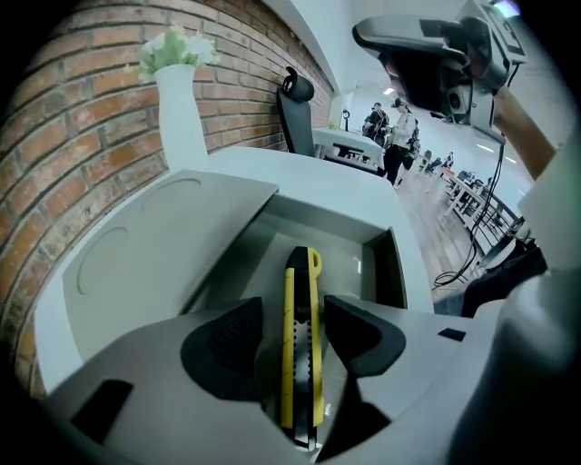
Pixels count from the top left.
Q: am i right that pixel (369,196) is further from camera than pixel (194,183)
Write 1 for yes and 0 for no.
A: 1
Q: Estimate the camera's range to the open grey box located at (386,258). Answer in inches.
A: 5.1 inches
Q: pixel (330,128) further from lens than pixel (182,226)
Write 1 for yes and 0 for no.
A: 1
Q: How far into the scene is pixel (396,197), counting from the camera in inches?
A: 11.4 inches
